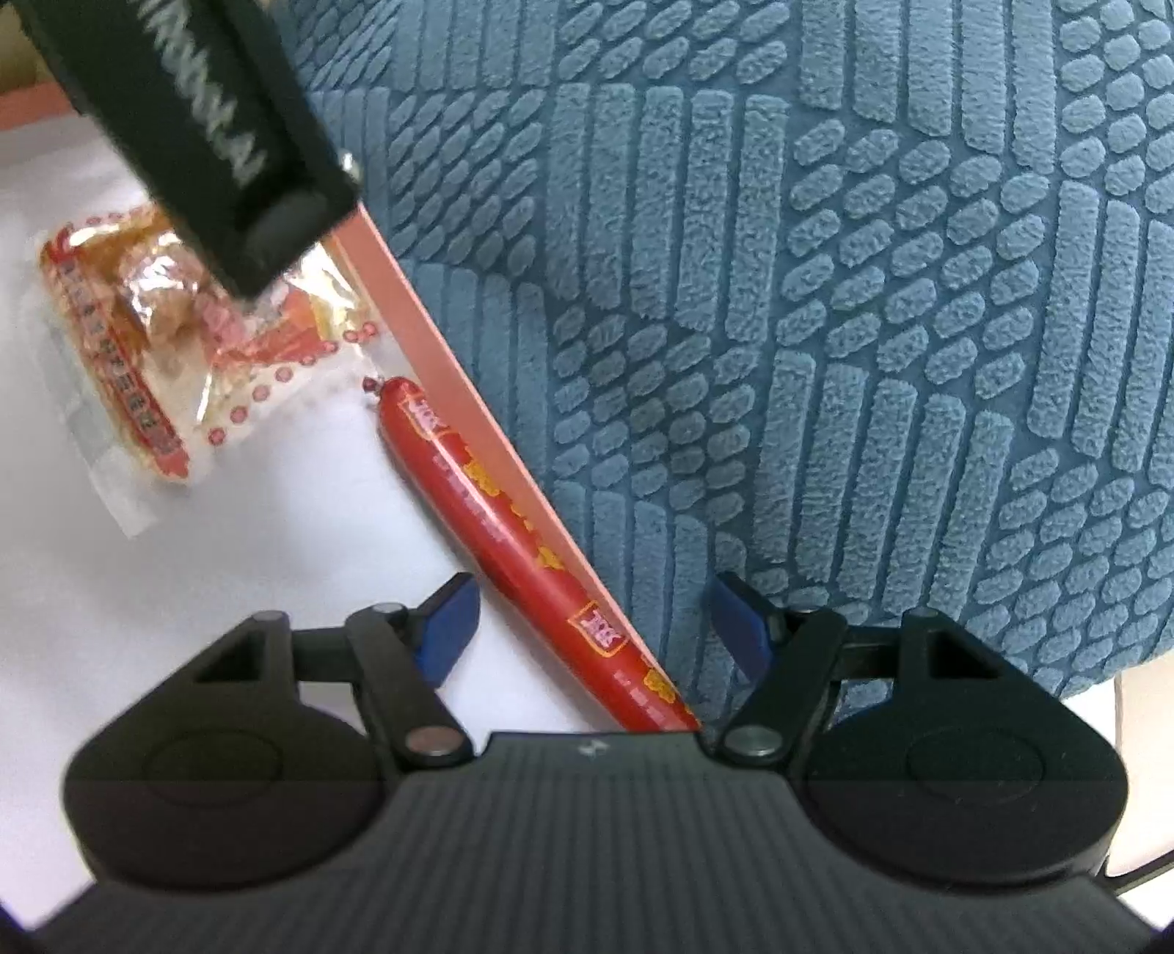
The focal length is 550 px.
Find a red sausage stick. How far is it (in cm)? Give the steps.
Position in the image: (519, 564)
Endpoints: (500, 590), (549, 549)
Apparent size = √((549 − 500)² + (590 − 549)²) = 64 px
Physical size ≈ 1.9 cm
Distance from the camera = focal length × physical size ÷ apparent size = 550 × 1.9 ÷ 64 = 16.3 cm
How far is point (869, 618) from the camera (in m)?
0.124
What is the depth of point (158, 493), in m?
0.115
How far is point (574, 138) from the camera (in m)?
0.121
